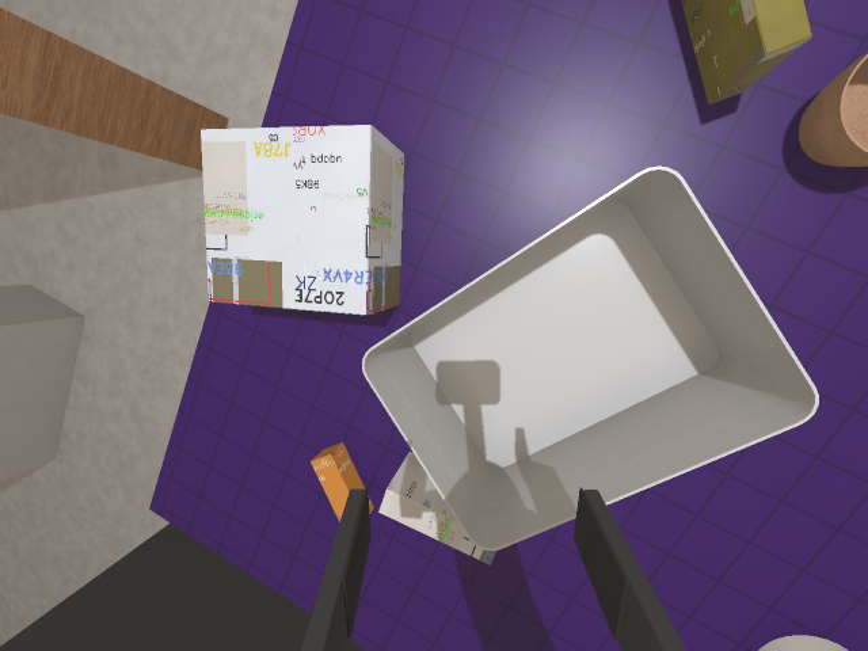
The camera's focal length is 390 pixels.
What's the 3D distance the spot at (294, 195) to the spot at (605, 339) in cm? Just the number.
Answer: 28.7
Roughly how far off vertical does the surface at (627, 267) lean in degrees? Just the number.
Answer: 90
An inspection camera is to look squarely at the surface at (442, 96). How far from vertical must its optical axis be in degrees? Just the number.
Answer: 0
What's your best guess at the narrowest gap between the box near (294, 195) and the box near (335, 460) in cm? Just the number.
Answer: 15.4
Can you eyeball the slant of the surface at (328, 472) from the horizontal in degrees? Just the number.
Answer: 1
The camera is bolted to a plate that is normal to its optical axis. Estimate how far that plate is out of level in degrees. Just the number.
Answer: 16
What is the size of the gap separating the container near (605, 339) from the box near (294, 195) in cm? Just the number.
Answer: 2.4
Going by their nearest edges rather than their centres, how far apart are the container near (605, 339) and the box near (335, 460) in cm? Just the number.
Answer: 12.7
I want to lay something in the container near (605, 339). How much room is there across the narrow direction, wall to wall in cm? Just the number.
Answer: 16.5
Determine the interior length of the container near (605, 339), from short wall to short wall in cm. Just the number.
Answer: 22.5
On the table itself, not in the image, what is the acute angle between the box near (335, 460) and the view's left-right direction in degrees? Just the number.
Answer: 65
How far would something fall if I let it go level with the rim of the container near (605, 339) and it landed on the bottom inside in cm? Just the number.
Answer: 11.4
